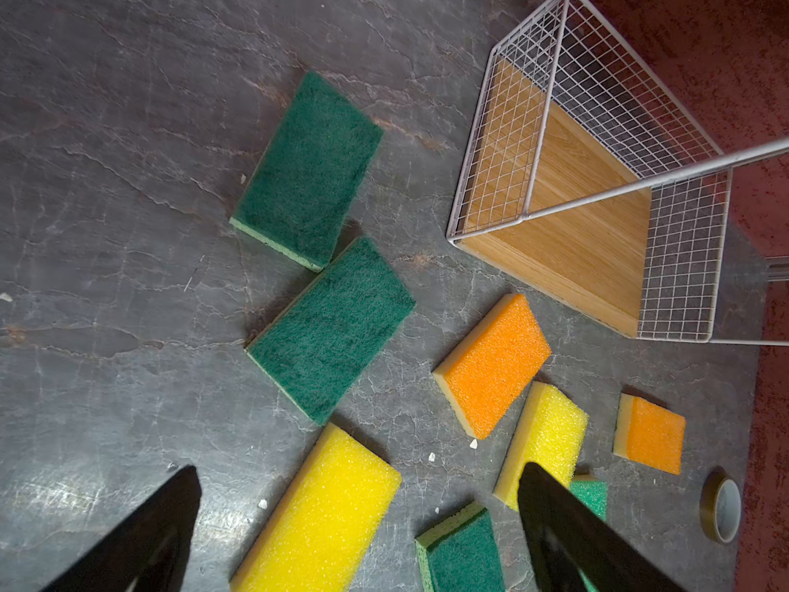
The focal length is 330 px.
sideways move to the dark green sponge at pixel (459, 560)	8.5 cm to the right
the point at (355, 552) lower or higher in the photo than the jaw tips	lower
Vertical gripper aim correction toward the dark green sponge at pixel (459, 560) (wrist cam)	down
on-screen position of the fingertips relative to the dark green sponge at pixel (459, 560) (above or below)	above
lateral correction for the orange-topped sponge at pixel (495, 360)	right
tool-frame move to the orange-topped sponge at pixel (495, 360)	12.6 cm to the right, then 9.7 cm down, then 18.0 cm forward
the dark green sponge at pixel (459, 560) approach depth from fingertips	9.1 cm
